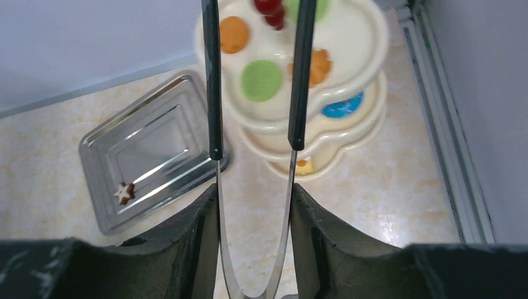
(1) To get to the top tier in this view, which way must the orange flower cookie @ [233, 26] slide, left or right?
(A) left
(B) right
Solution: B
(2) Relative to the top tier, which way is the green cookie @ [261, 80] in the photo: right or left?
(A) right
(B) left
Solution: B
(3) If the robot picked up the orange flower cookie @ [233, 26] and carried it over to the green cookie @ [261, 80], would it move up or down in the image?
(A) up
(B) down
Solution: B
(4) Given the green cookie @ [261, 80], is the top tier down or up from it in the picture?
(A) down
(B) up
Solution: B
